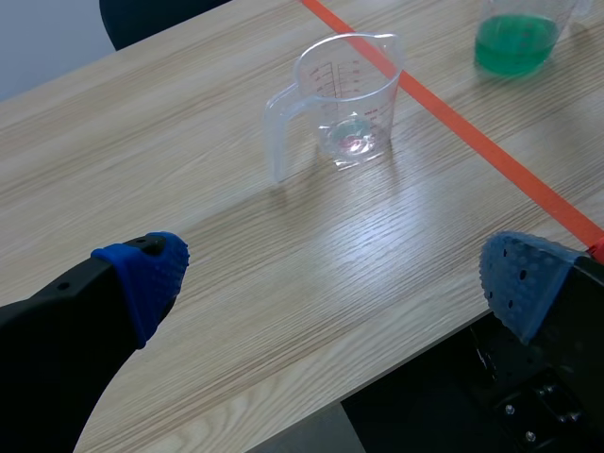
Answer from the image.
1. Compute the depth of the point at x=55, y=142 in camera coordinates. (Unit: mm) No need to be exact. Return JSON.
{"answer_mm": 468}
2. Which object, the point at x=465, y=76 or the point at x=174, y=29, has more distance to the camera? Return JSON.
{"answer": "point at x=174, y=29"}
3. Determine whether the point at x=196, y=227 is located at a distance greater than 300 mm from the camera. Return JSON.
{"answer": true}
